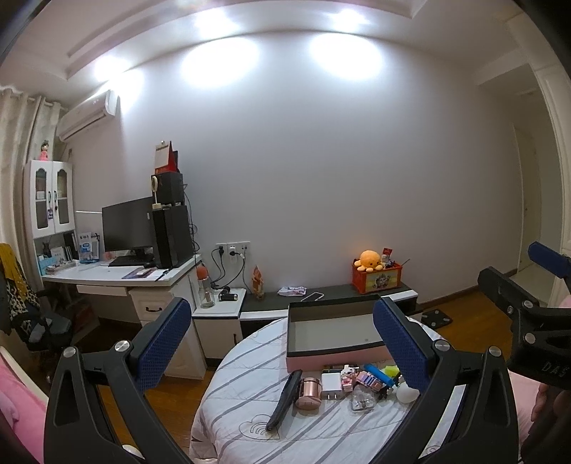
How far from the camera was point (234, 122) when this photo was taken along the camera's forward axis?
140.1cm

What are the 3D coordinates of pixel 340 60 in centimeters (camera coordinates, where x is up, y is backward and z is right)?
(141.2, -132.1, 49.5)

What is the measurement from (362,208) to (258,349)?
1.298 metres

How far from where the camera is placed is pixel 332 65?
1331 mm

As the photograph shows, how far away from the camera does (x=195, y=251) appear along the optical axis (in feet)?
5.036

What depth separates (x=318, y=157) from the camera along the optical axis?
4.758ft

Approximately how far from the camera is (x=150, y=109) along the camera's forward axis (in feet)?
4.452

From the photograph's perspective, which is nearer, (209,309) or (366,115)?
(209,309)

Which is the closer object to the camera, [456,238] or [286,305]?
[286,305]

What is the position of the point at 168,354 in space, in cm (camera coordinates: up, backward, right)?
(-5.4, -7.9, -5.0)

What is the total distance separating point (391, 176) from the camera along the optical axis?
4.848 ft

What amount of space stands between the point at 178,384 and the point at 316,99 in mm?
2192

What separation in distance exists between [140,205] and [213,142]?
688 mm

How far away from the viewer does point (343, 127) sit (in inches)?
55.84

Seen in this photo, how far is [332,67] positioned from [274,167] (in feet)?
3.207

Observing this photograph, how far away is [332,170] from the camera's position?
1.466 m

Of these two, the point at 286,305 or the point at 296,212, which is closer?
the point at 286,305

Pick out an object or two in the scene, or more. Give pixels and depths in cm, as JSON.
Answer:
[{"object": "round striped table", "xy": [250, 393], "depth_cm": 34.9}, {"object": "pink open box", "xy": [335, 361], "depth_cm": 39.9}, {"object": "white desk", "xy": [118, 277], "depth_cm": 105.2}, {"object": "monitor", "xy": [129, 225], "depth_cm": 133.2}]
